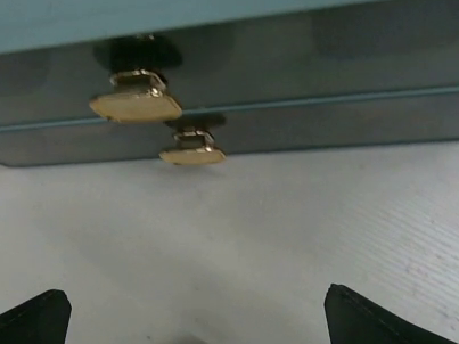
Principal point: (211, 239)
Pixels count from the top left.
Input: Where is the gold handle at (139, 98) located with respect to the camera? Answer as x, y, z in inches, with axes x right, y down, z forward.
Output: (-1.2, -2.3, 7.4)
